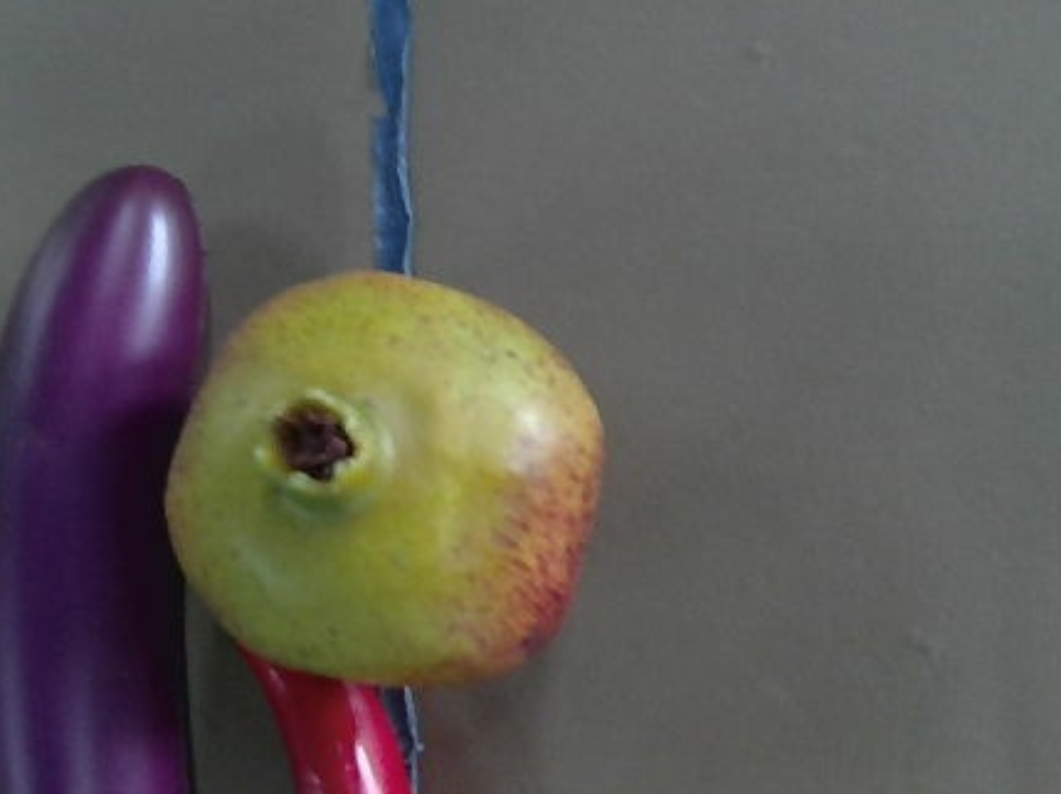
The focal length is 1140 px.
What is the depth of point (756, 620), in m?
0.24
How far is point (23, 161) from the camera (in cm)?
28.0
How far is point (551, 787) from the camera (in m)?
0.24
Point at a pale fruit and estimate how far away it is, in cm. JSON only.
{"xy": [381, 494], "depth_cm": 17.4}
